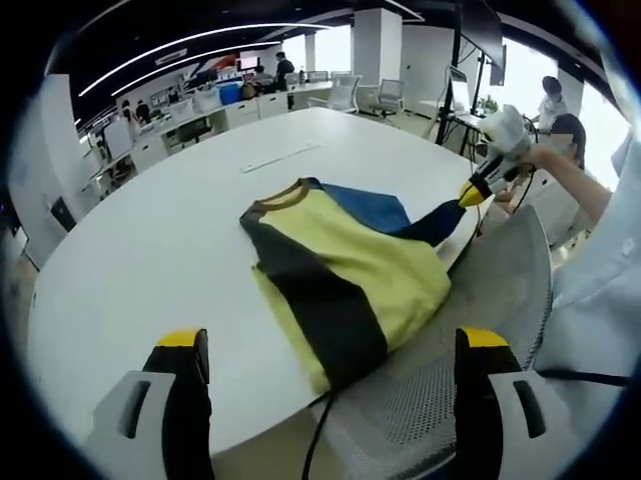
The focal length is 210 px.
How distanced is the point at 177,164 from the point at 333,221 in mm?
790

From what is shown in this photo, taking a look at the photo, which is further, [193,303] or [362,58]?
[362,58]

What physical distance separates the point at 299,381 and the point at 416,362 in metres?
0.156

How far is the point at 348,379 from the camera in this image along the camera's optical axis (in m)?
0.220

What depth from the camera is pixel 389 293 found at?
30.1 cm

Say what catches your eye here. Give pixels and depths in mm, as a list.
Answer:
- blue sleeve (441,220): 330 mm
- white table (150,250): 368 mm

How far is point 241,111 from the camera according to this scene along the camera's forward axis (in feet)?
6.323

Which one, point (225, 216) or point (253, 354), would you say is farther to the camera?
point (225, 216)

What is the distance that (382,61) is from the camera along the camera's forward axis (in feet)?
9.686

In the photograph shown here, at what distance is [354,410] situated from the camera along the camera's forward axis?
193 millimetres

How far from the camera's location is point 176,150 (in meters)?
2.600

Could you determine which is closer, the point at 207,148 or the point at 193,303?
the point at 193,303

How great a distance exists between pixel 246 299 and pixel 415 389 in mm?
275

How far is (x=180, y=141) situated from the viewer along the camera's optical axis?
90.84 inches

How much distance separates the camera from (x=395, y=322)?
27.0cm

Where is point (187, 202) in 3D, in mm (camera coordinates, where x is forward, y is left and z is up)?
(492, 405, 105)

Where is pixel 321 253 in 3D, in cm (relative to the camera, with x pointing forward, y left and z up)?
(34.1, 1.7, -2.2)

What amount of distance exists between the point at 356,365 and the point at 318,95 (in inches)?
148.29
